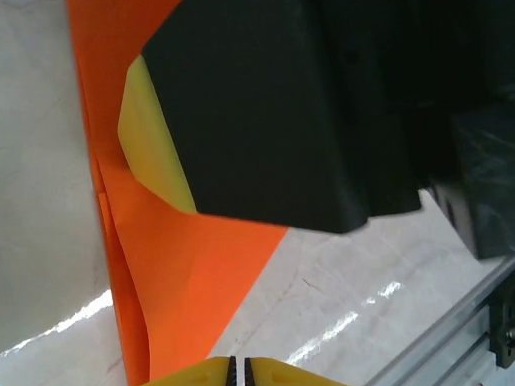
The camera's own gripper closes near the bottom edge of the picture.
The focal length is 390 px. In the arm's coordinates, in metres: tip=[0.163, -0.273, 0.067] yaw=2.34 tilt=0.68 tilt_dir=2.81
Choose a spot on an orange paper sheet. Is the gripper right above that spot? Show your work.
Orange paper sheet: at (184, 271)
Where the gripper would land: (151, 311)
Error right in the image ≈ 0.013 m
Error up in the image ≈ 0.013 m
Image right, in the arm's axes = (cos(yaw), sin(yaw)) = (cos(2.34), sin(2.34)) = (-0.696, 0.718)
Image up, in the arm's axes = (-sin(yaw), cos(yaw)) = (-0.718, -0.696)
Move = error right × image right + error up × image up = 0.013 × (-0.696, 0.718) + 0.013 × (-0.718, -0.696) = (-0.018, 0.000) m
New position = tip + move = (0.163, -0.273) + (-0.018, 0.000) = (0.145, -0.273) m
Length of the move = √((-0.018)² + 0.000²) = 0.018 m
Lined up (within 0.02 m)? 0.018 < 0.02, so yes
